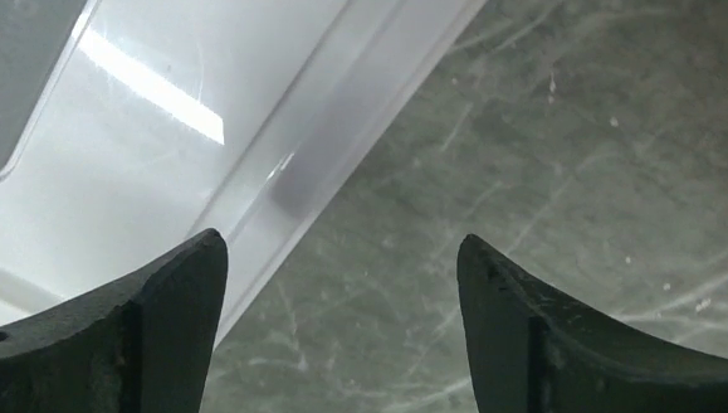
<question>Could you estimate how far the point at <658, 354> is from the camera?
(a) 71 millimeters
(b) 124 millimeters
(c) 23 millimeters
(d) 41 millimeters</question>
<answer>(a)</answer>
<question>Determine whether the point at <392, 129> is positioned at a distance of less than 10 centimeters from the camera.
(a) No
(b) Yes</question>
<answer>(a)</answer>
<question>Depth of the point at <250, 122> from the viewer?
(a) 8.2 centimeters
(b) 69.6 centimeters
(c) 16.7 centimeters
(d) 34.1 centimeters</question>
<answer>(c)</answer>
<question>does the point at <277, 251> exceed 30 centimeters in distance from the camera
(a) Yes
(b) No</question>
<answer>(b)</answer>
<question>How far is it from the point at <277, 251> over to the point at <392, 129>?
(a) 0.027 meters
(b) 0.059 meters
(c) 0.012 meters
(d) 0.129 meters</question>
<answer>(b)</answer>
